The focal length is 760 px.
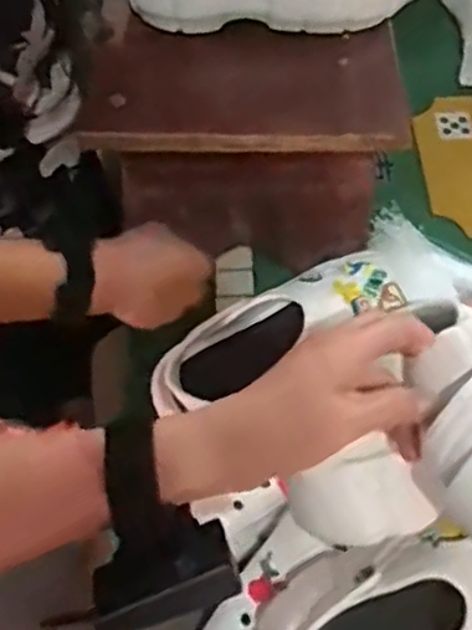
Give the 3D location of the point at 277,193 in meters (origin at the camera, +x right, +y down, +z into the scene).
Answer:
(0.037, -0.107, 0.648)

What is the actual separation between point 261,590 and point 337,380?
0.905 ft

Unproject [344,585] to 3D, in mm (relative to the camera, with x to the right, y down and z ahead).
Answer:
(71, 169, 524)

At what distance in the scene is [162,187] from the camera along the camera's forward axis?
623 mm

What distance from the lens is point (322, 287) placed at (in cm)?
60.1

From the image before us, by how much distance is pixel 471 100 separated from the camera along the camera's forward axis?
2.876 feet

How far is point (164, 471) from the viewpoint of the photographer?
1.201 feet

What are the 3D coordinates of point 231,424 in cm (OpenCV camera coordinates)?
(-0.1, 4.9, 37.5)

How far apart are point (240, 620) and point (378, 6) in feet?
1.559

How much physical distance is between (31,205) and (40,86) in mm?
111

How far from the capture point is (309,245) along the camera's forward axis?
0.701m

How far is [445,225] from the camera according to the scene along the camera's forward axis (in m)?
0.822

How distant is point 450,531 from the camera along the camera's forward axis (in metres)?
0.503

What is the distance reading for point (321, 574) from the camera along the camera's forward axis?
1.819 ft

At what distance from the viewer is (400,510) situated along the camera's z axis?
1.488ft

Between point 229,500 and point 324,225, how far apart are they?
24.4 cm
